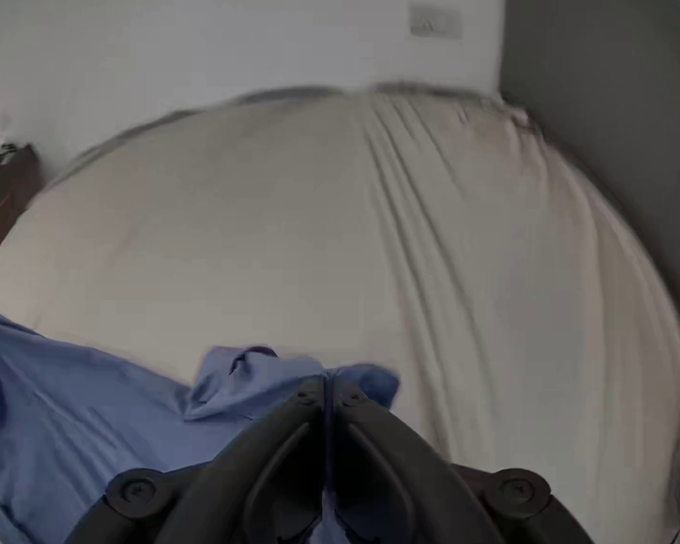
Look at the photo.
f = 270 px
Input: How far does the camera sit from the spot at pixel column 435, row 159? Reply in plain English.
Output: The spot at pixel column 435, row 159 is at a depth of 0.468 m.
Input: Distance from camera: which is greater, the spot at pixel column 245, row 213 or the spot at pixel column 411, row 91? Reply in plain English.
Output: In terms of distance to the camera, between the spot at pixel column 245, row 213 and the spot at pixel column 411, row 91 the larger belongs to the spot at pixel column 411, row 91.
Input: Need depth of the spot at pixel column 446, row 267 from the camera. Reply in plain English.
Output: The camera sees the spot at pixel column 446, row 267 at a depth of 0.307 m.
